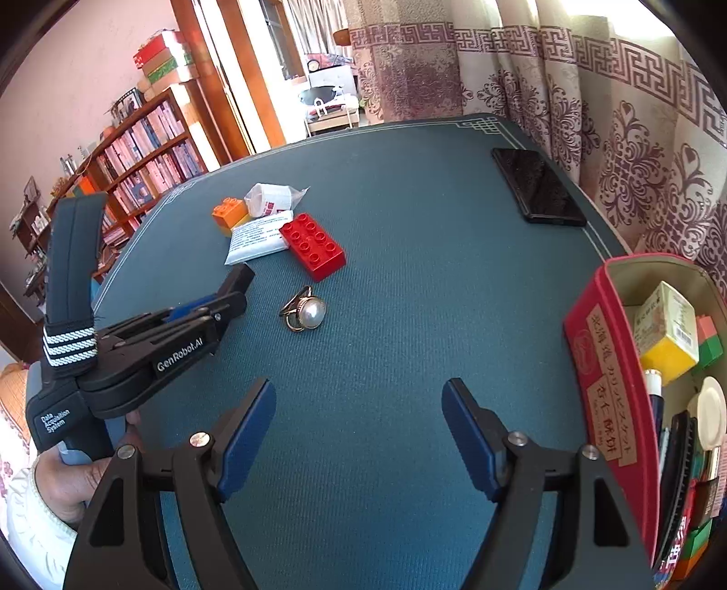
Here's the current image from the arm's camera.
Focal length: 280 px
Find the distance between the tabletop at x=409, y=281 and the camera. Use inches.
8.5 inches.
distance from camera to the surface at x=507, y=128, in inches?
14.1 inches.
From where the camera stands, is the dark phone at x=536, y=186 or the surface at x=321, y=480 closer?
The surface at x=321, y=480 is closer.
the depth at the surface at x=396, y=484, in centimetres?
The depth is 13.5 centimetres.
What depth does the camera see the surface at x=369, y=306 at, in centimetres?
Somewhere near 21.0 centimetres.
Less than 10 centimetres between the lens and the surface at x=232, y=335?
No
